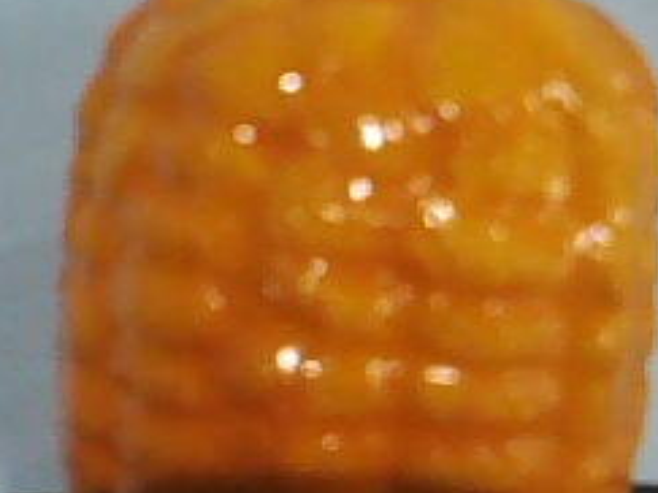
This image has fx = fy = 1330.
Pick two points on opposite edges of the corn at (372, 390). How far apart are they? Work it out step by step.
Physical span ≈ 3.9 cm
Edges: (66, 390), (648, 390)
Span in the image = 648 − 66 = 582 px
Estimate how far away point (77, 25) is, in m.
0.130
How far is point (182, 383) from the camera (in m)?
0.083
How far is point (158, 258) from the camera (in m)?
0.083
